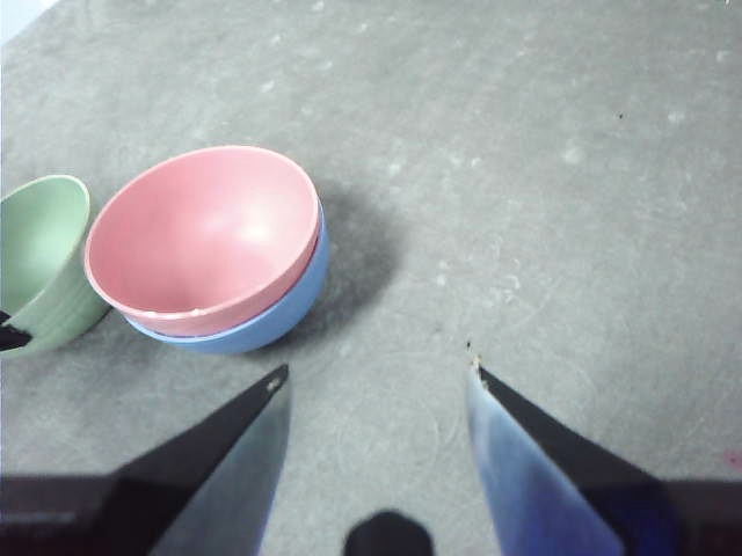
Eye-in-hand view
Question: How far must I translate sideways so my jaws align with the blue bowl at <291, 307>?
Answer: Estimate: 2.1 inches left.

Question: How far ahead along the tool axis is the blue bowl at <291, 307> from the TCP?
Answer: 6.9 inches forward.

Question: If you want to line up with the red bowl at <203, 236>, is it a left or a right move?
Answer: Pretty sure it's left.

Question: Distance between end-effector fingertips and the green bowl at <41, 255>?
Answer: Around 17.6 inches, I'd say.

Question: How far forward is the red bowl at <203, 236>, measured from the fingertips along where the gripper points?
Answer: 10.8 inches along the approach axis.

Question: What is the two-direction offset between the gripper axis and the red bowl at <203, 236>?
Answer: You'd move 5.4 inches left and 1.8 inches down.

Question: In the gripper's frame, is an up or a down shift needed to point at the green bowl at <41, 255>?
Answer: Shift down.

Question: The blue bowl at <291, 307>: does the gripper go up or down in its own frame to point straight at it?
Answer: You'd move down.

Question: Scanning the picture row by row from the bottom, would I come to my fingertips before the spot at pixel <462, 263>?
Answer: Yes.

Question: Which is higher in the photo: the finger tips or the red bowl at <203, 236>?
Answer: The red bowl at <203, 236> is higher in the photo.

